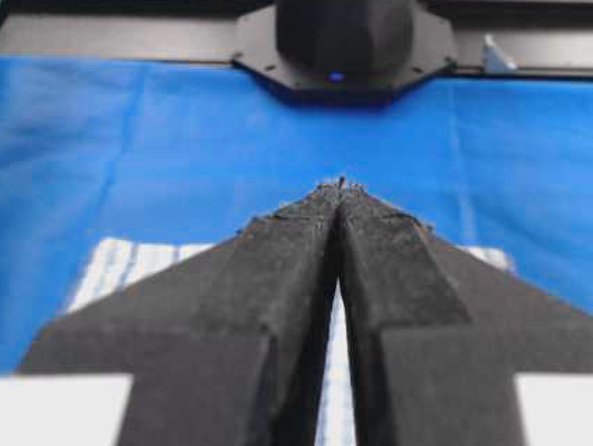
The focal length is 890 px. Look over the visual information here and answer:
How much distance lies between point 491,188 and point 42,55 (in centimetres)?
41.7

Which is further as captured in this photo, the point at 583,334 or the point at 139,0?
the point at 139,0

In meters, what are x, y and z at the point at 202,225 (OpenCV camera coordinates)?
(-0.062, 0.001, 0.596)

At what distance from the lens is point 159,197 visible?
0.620m

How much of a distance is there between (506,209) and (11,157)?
0.358 metres

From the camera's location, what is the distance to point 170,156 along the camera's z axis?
2.167 feet

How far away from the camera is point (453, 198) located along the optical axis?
0.621m

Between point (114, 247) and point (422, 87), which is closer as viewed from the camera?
point (114, 247)

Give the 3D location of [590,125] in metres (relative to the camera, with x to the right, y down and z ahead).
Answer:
(0.235, -0.078, 0.701)

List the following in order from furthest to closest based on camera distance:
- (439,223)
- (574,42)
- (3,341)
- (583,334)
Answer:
(574,42)
(439,223)
(3,341)
(583,334)

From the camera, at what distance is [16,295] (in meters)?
0.108

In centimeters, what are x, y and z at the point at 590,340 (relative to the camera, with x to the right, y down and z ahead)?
(2.1, 0.8, 6.4)

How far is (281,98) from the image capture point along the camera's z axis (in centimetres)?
72.9

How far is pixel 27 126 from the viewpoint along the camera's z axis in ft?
2.265

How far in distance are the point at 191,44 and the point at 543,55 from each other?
32.1cm

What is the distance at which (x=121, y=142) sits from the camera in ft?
2.217

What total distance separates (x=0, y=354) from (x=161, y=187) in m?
0.530

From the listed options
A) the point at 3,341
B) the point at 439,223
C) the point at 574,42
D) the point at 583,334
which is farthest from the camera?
the point at 574,42

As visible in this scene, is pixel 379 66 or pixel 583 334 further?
pixel 379 66

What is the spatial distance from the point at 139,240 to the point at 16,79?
2.121 ft

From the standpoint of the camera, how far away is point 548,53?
0.804 meters

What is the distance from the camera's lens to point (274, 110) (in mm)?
714

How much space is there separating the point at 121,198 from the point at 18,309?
1.692 ft
